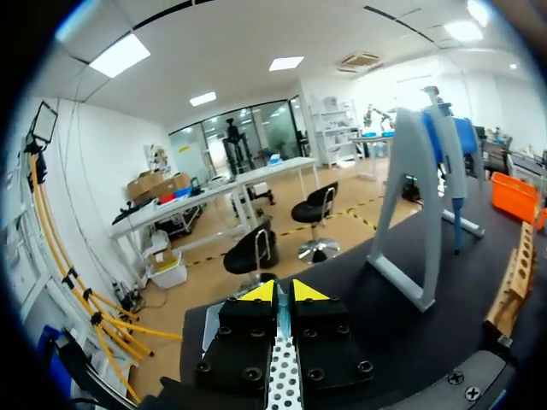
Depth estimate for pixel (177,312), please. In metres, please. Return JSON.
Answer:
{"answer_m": 1.20}
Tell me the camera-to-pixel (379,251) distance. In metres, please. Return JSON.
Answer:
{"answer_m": 0.30}
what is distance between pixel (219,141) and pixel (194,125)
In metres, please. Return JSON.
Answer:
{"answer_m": 1.02}
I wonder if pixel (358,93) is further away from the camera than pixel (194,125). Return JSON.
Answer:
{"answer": false}
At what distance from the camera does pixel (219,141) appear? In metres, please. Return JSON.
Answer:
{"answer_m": 5.12}
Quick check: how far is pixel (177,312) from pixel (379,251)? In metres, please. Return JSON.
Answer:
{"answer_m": 1.61}
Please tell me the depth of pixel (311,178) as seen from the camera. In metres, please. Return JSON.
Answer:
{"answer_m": 3.92}
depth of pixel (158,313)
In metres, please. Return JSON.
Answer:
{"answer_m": 1.20}
